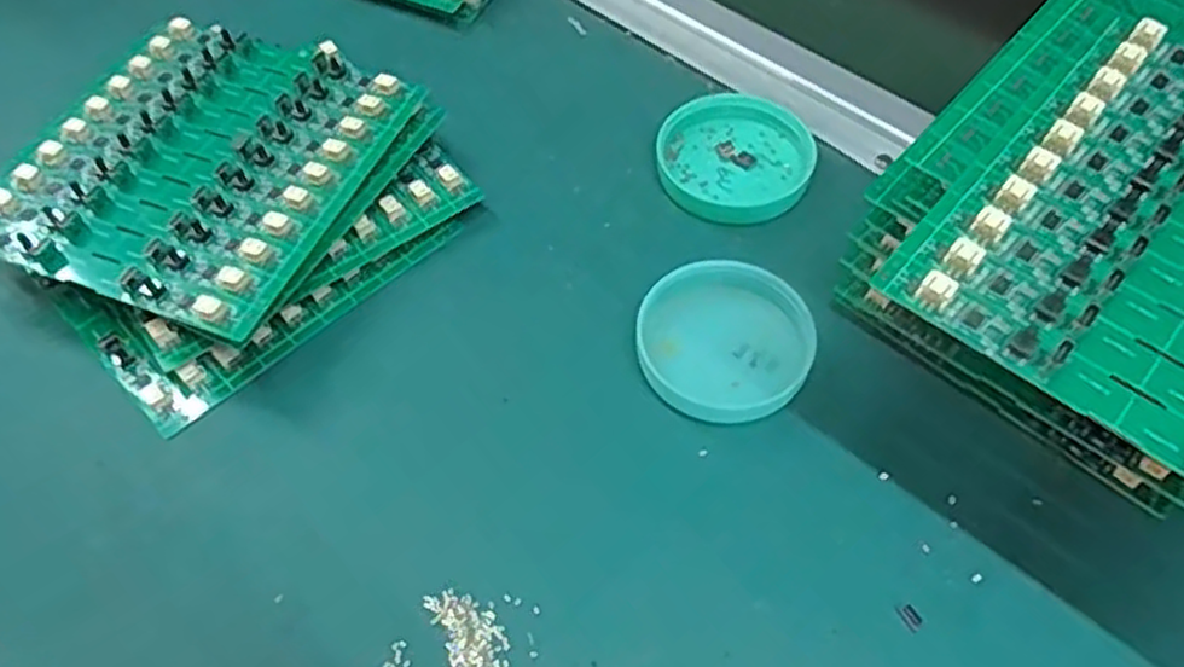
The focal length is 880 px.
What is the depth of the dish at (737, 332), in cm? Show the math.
Opposite edges: (634, 341), (818, 341)
Actual size ≈ 6.9 cm
Size in the image = 818 − 634 = 184 px
Depth = focal length × actual size / size in the image = 880 × 6.9 / 184 = 33.0 cm
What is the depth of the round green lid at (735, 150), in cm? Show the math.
Opposite edges: (655, 159), (817, 159)
Actual size ≈ 7.1 cm
Size in the image = 817 − 655 = 162 px
Depth = focal length × actual size / size in the image = 880 × 7.1 / 162 = 38.6 cm
